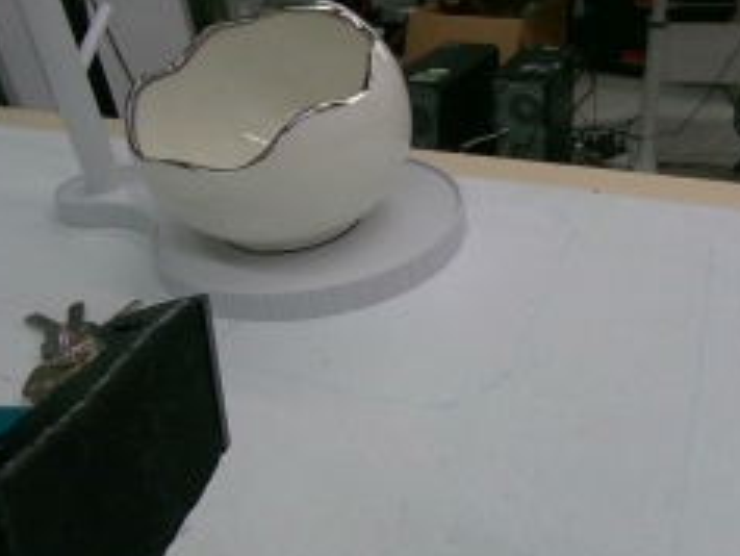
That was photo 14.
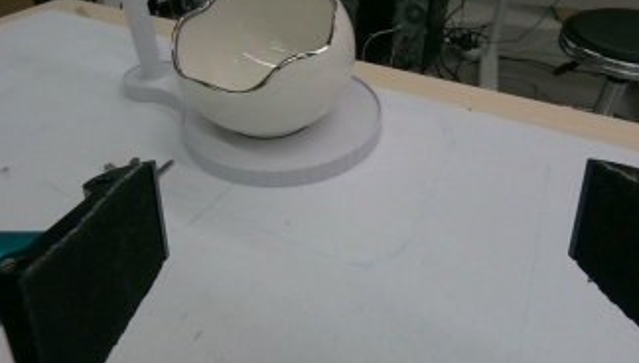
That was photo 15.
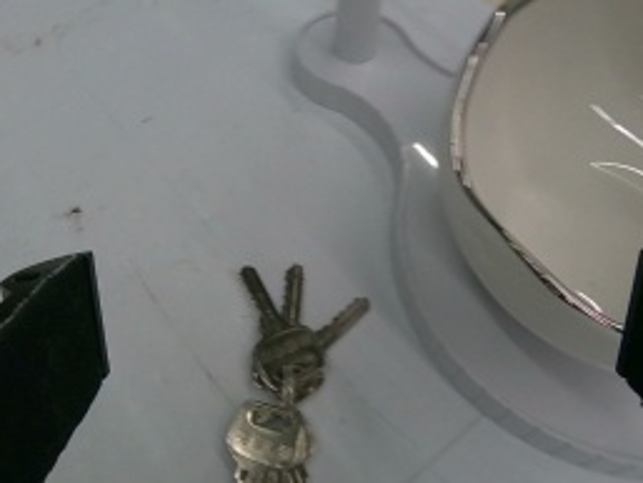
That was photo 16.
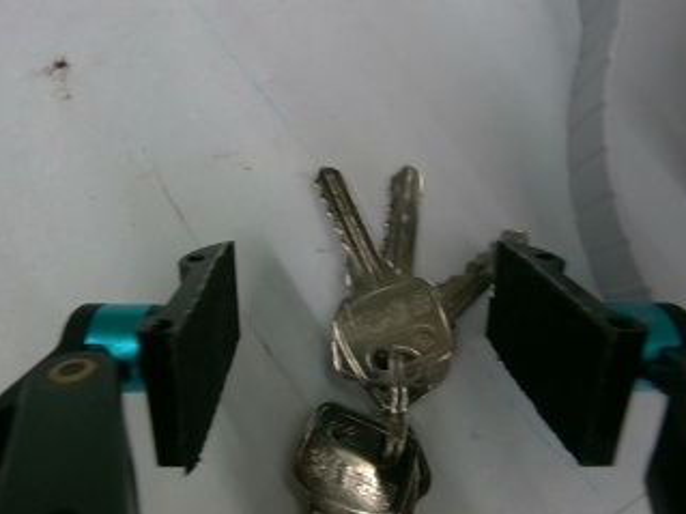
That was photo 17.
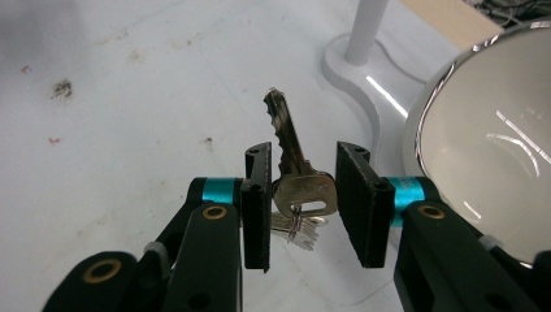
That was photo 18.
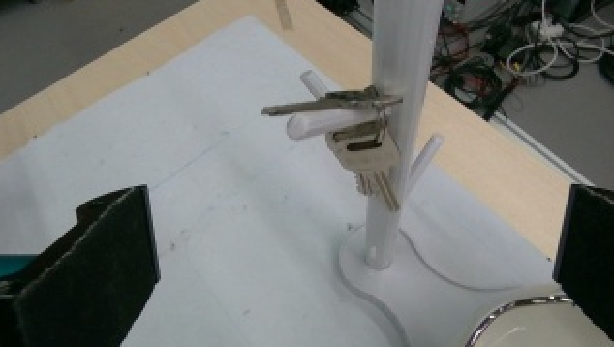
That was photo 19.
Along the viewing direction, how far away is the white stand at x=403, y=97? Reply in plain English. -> The distance between the camera and the white stand at x=403, y=97 comes out to 14.3 cm.
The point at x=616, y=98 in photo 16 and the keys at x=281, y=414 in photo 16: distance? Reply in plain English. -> The point at x=616, y=98 in photo 16 and the keys at x=281, y=414 in photo 16 are 16.7 cm apart.
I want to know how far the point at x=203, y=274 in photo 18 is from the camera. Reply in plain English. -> Looking through the camera, the point at x=203, y=274 in photo 18 is about 5.0 cm away.
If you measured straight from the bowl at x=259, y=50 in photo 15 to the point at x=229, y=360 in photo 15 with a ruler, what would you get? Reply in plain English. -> The Euclidean distance from the bowl at x=259, y=50 in photo 15 to the point at x=229, y=360 in photo 15 measures 24.9 cm.
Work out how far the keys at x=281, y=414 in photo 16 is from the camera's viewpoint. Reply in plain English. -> The image puts the keys at x=281, y=414 in photo 16 at a depth of 18.6 cm.
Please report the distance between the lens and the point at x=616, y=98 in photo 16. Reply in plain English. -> Along the camera's viewing axis, the point at x=616, y=98 in photo 16 is 20.4 cm out.
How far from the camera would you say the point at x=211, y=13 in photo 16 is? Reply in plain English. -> Looking through the camera, the point at x=211, y=13 in photo 16 is about 29.7 cm away.
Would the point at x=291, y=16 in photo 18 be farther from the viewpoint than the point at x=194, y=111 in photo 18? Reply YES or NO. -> YES
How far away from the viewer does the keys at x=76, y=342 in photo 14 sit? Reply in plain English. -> The image puts the keys at x=76, y=342 in photo 14 at a depth of 32.6 cm.
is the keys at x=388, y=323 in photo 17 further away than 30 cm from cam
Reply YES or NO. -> NO
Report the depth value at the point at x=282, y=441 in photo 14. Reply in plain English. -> Along the camera's viewing axis, the point at x=282, y=441 in photo 14 is 25.5 cm out.
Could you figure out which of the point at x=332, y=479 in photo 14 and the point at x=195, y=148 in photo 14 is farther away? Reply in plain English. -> Comparing the point at x=195, y=148 in photo 14 and the point at x=332, y=479 in photo 14, the more distant object is the point at x=195, y=148 in photo 14.
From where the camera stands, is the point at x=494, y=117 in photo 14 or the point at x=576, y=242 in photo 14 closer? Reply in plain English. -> Of the point at x=494, y=117 in photo 14 and the point at x=576, y=242 in photo 14, the shallower in depth is the point at x=576, y=242 in photo 14.
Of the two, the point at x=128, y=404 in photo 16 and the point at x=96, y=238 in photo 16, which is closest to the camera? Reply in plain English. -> From the camera's viewpoint, the closer of the point at x=128, y=404 in photo 16 and the point at x=96, y=238 in photo 16 is the point at x=128, y=404 in photo 16.
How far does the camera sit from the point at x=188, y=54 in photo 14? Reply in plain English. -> From the lens, the point at x=188, y=54 in photo 14 is about 37.6 cm away.
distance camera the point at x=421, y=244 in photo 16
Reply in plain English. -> Seen from the camera, the point at x=421, y=244 in photo 16 lies at a depth of 20.9 cm.
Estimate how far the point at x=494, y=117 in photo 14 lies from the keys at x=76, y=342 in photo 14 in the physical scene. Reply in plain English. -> The actual distance between the keys at x=76, y=342 in photo 14 and the point at x=494, y=117 in photo 14 is close to 166.7 cm.
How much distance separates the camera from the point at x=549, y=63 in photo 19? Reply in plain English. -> The camera depth at the point at x=549, y=63 in photo 19 is 118.5 cm.
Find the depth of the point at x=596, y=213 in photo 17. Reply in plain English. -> Along the camera's viewing axis, the point at x=596, y=213 in photo 17 is 11.1 cm out.
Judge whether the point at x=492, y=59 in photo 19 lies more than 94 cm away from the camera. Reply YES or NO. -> YES
